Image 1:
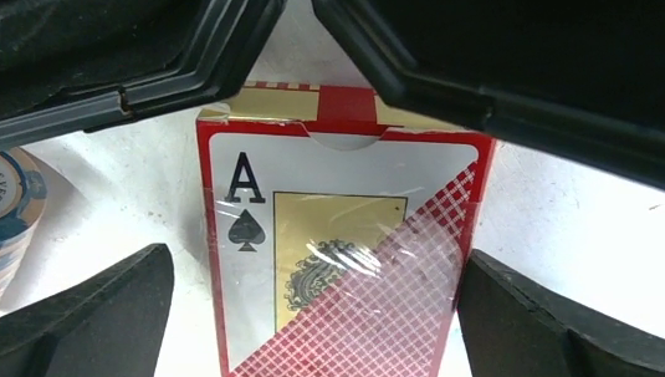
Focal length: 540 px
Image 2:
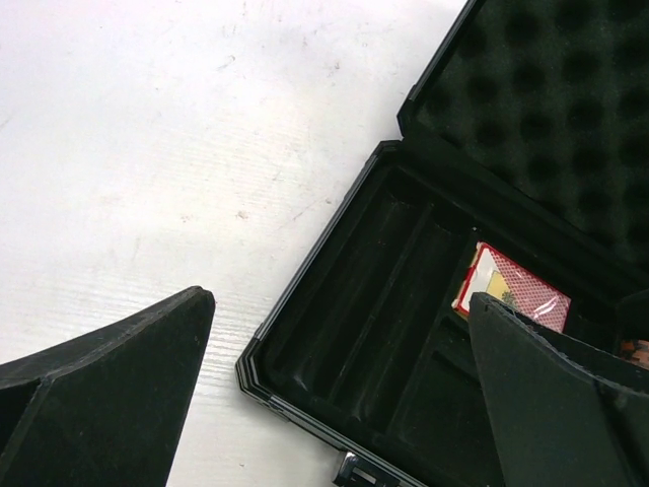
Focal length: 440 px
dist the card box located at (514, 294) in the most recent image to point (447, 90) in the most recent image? The distance is about 167 mm.
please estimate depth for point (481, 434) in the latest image I'd say 308 mm.
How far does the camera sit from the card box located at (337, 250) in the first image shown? Approximately 135 mm.
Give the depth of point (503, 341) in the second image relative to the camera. Somewhere near 109 mm.
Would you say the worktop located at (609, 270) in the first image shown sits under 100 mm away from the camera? No
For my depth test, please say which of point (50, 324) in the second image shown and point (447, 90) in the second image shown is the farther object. Point (447, 90) in the second image shown.
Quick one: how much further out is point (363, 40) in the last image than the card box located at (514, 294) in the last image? It's 102 mm farther away.
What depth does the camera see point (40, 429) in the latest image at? I'd say 72 mm.
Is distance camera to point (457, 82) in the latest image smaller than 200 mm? No
